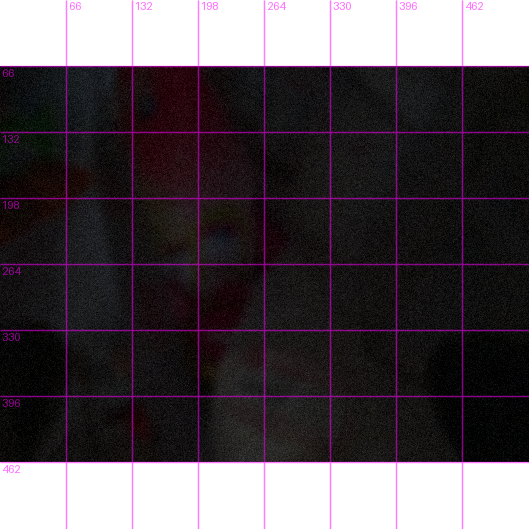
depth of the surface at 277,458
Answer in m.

Roughly 0.271 m

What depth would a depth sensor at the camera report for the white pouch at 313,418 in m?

Roughly 0.272 m

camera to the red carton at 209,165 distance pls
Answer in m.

Roughly 0.363 m

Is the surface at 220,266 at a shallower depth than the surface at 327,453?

No

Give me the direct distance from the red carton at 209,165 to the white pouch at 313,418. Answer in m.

Roughly 0.167 m

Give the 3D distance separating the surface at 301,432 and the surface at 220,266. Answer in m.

Roughly 0.129 m

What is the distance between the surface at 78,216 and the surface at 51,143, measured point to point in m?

Roughly 0.115 m

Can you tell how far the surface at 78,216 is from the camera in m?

Roughly 0.762 m

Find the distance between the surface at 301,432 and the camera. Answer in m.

Roughly 0.271 m

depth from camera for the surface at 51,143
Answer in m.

Roughly 0.678 m

